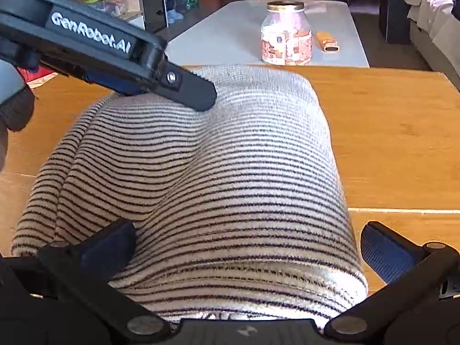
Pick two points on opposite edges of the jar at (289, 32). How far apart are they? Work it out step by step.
Real size ~ 11.5 cm
Edges: (261, 32), (311, 32)
Size in pixels = 311 - 261 = 50 px
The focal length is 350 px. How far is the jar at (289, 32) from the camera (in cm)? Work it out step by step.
Distance from the camera = focal length * real size / size in pixels = 350 * 11.5 / 50 = 80.5 cm
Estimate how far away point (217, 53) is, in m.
0.90
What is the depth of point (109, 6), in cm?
243.8
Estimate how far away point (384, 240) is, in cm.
11.5
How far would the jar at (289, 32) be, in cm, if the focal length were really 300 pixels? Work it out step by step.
Distance from the camera = focal length * real size / size in pixels = 300 * 11.5 / 50 = 69.0 cm
